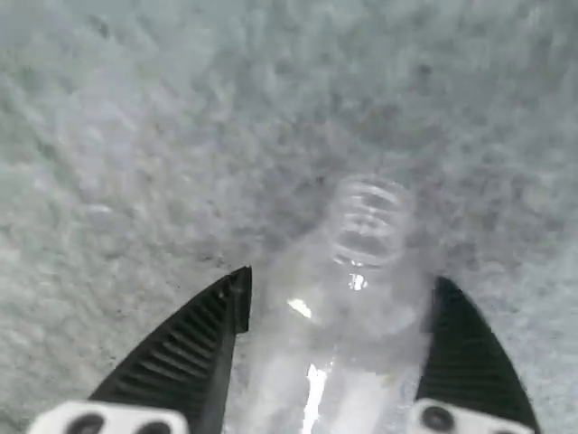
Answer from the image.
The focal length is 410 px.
<question>Does the surface at <304, 249> fall at a range of less than 0.05 meters from the camera? Return a boolean.</question>
<answer>False</answer>
<question>The surface at <336, 297> is how far from the camera (m)?</question>
<answer>0.126 meters.</answer>
<question>what depth is the surface at <313, 32> at
[m]</question>
<answer>0.095 meters.</answer>
<question>Estimate how far from the lens the surface at <349, 219> is. [m]</question>
<answer>0.119 meters.</answer>
